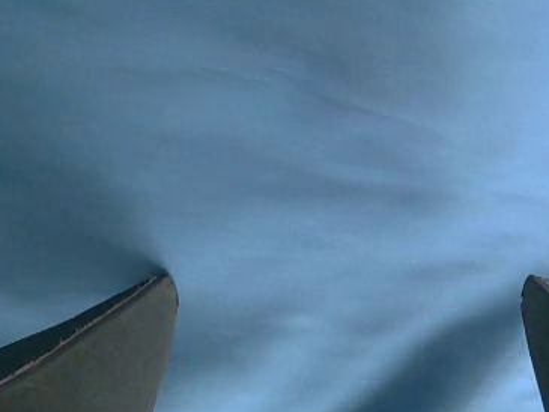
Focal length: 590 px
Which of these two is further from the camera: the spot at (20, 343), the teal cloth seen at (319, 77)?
the teal cloth seen at (319, 77)
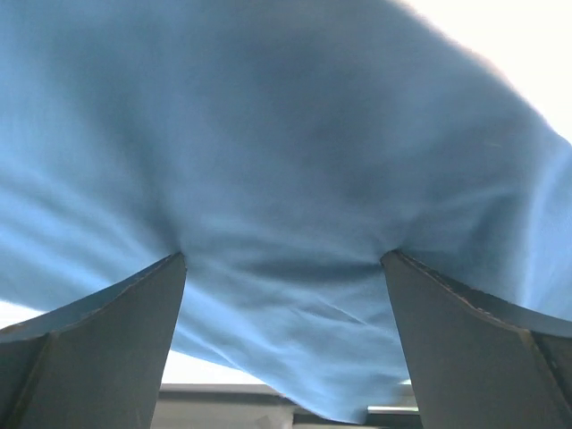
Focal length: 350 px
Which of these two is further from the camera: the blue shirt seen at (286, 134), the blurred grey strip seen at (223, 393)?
the blurred grey strip
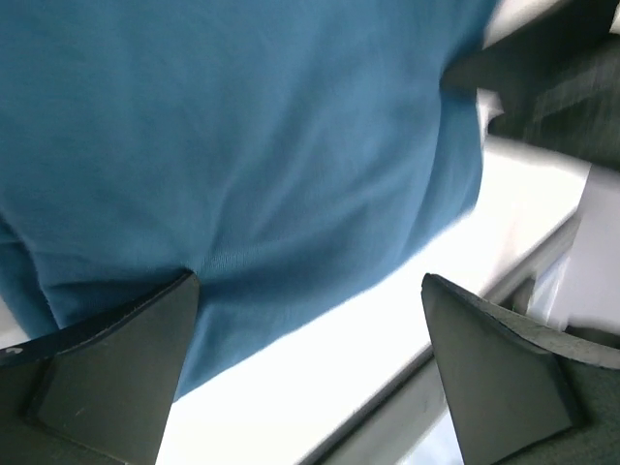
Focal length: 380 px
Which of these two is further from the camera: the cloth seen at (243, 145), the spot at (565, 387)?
the cloth seen at (243, 145)
